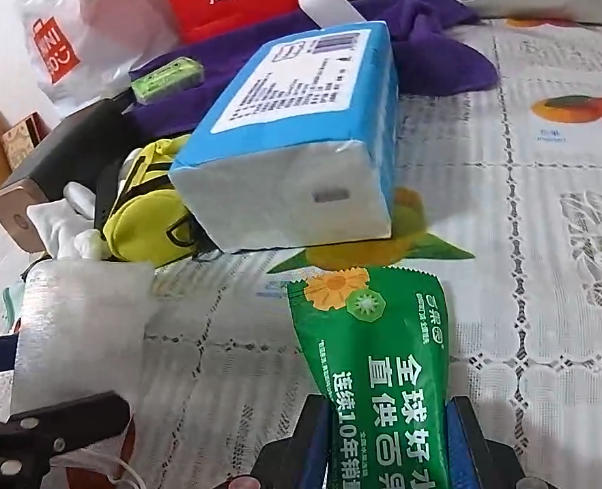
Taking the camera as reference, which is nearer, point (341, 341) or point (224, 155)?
point (341, 341)

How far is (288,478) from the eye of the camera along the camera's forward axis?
0.078m

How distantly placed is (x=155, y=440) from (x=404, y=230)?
0.139m

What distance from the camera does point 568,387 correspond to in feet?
0.357

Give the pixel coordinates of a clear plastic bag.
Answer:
(66, 13)

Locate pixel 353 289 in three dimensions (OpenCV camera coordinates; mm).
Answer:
(17, 15, 135)

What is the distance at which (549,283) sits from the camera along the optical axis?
0.139 meters

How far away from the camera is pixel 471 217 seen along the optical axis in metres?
0.177

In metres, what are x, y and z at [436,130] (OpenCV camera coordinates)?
(0.078, -0.070, 0.236)

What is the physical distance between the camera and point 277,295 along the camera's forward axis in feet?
0.583

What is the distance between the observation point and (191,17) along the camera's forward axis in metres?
0.520

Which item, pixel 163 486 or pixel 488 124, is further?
pixel 488 124

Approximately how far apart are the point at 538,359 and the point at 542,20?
0.422 metres

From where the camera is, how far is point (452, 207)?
0.608 feet

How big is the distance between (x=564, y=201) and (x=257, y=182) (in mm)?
138

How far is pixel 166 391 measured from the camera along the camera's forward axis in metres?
0.164

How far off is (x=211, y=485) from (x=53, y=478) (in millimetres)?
92

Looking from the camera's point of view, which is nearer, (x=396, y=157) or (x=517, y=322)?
(x=517, y=322)
